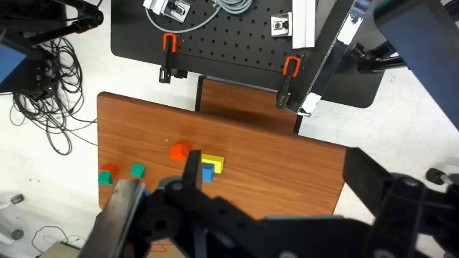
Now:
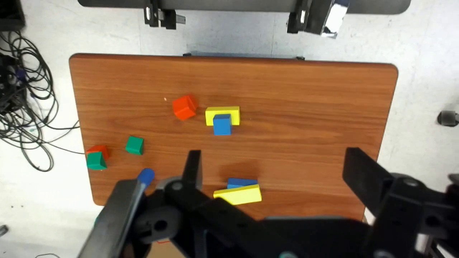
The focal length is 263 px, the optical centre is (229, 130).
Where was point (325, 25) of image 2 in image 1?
[301, 106]
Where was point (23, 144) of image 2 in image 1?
[48, 128]
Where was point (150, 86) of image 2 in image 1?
[156, 128]
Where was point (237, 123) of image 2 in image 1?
[219, 171]
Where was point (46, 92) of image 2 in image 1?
[75, 87]
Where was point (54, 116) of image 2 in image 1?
[78, 108]
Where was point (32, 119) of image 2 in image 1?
[59, 108]
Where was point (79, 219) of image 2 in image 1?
[85, 201]
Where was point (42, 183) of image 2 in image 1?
[59, 164]
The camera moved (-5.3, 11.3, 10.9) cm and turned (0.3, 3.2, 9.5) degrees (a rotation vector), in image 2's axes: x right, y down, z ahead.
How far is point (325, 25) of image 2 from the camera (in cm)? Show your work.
Match in image 1: (301, 106)
Lens distortion: small
Without the rotation = (301, 106) rotated by (-0.3, -3.2, -9.5) degrees = (281, 97)
Disparity in y = 97 - 25 = 72 px
Pixels from centre = 97 - 130 = -33 px
Depth = (focal length · move down - pixels from centre · move ahead) / disparity = (263 · 11.3 - (-33) · 10.9) / 72 = (2971.9 - (-359.7)) / 72 = 3331.6 / 72 = 46.3 cm
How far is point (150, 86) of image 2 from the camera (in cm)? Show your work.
Match in image 1: (156, 128)
Lens distortion: small
Without the rotation = (156, 128) rotated by (-0.3, -3.2, -9.5) degrees = (141, 143)
Disparity in y = 143 - 86 = 57 px
Pixels from centre = 143 - 130 = 13 px
Depth = (focal length · move down - pixels from centre · move ahead) / disparity = (263 · 11.3 - 13 · 10.9) / 57 = (2971.9 - 141.7) / 57 = 2830.2 / 57 = 49.7 cm
